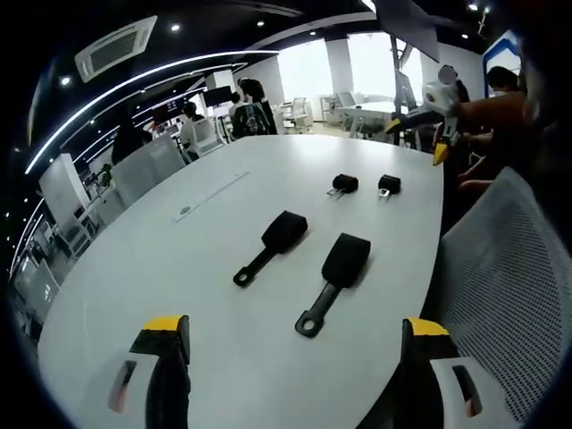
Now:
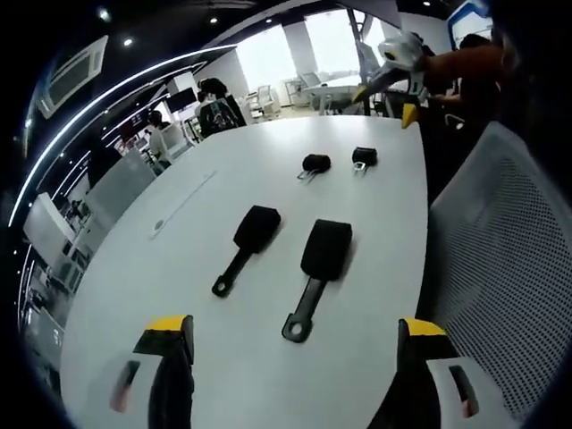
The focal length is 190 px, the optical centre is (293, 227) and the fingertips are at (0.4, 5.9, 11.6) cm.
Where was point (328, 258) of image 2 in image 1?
[346, 268]
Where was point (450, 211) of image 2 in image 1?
[459, 244]
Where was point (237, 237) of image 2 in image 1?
[265, 236]
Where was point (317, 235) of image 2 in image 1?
[340, 247]
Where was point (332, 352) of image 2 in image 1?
[338, 349]
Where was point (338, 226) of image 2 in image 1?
[359, 242]
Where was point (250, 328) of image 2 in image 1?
[265, 319]
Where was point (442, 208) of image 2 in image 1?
[452, 241]
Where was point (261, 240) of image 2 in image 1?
[287, 243]
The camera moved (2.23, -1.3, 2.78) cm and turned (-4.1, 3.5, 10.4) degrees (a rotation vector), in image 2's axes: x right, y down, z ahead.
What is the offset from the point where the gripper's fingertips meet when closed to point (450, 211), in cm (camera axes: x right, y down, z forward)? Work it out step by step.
In image 1: (459, 244)
Lens distortion: too large to triangulate
Depth ~ 19.9 cm
Right of the camera ~ 22.1 cm
Down from the camera ~ -2.2 cm
Offset = (right, down, depth) - fingertips = (22.1, -2.2, 19.9) - (0.4, 5.9, 11.6) = (21.7, -8.1, 8.3) cm
Would the fingertips close on that exact spot? no
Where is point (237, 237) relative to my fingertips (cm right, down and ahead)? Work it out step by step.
In image 1: (265, 236)
Lens distortion: too large to triangulate
Depth ~ 27.6 cm
Right of the camera ~ -8.5 cm
Down from the camera ~ 1.5 cm
Offset = (right, down, depth) - fingertips = (-8.5, 1.5, 27.6) - (0.4, 5.9, 11.6) = (-8.9, -4.4, 16.0) cm
Would the fingertips close on that exact spot? no
